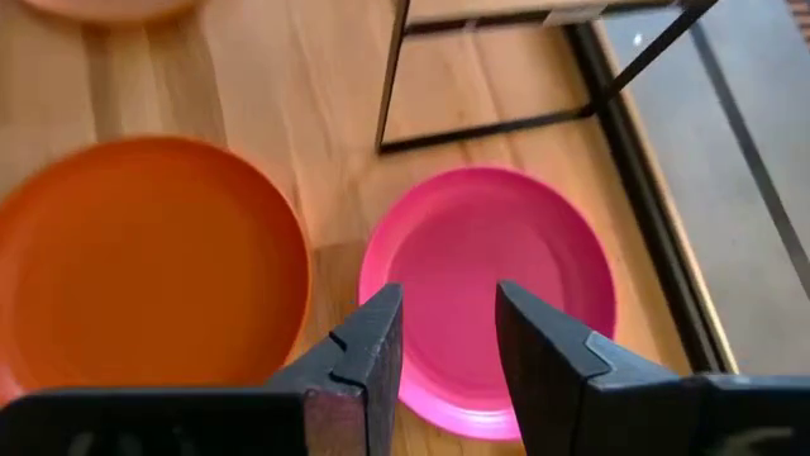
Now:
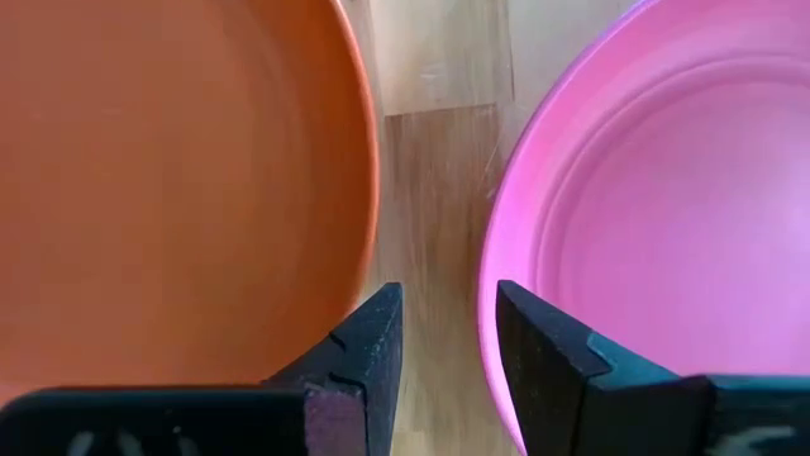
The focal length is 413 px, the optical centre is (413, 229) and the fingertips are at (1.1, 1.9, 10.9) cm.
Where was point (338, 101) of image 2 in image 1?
[292, 243]
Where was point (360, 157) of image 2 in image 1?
[302, 268]
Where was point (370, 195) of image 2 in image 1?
[307, 290]
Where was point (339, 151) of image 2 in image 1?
[293, 264]
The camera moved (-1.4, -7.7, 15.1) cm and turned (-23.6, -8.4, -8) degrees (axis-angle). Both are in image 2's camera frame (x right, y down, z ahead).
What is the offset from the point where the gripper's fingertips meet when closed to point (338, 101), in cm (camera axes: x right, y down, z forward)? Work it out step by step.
Same point in image 1: (292, 243)
Lens distortion: small
With the camera's turn undone = (292, 243) rotated by (23.6, 8.4, 8) degrees = (361, 54)
Shift in y = 54 - 101 = -47 px
Pixels from centre = 54 - 229 = -175 px
Depth = (focal length × move down - pixels from centre × move ahead) / shift = (413 × (-7.7) - (-175) × 15.1) / (-47) = (-3180.1 - (-2642.5)) / (-47) = -537.6 / (-47) = 11.4 cm
Right of the camera = (x - centre x) × depth / focal length = (338 - 413) × 11.4 / 413 = -2.1 cm
Down from the camera = (y - centre y) × depth / focal length = (101 - 229) × 11.4 / 413 = -3.5 cm
From the fingertips = (right, down, depth) - fingertips = (-2.1, -3.5, 11.4) - (1.1, 1.9, 10.9) = (-3.2, -5.4, 0.5) cm
If I closed now, would that point be between the fingertips? no
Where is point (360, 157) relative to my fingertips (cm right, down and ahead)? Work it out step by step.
Same point in image 1: (302, 268)
Lens distortion: small
With the camera's turn undone = (302, 268) rotated by (23.6, 8.4, 8) degrees = (369, 82)
Shift in y = 82 - 157 = -75 px
Pixels from centre = 82 - 229 = -147 px
Depth = (focal length × move down - pixels from centre × move ahead) / shift = (413 × (-7.7) - (-147) × 15.1) / (-75) = (-3180.1 - (-2219.7)) / (-75) = -960.4 / (-75) = 12.8 cm
Right of the camera = (x - centre x) × depth / focal length = (360 - 413) × 12.8 / 413 = -1.6 cm
Down from the camera = (y - centre y) × depth / focal length = (157 - 229) × 12.8 / 413 = -2.2 cm
From the fingertips = (right, down, depth) - fingertips = (-1.6, -2.2, 12.8) - (1.1, 1.9, 10.9) = (-2.7, -4.1, 1.9) cm
If I closed now, would that point be between the fingertips? no
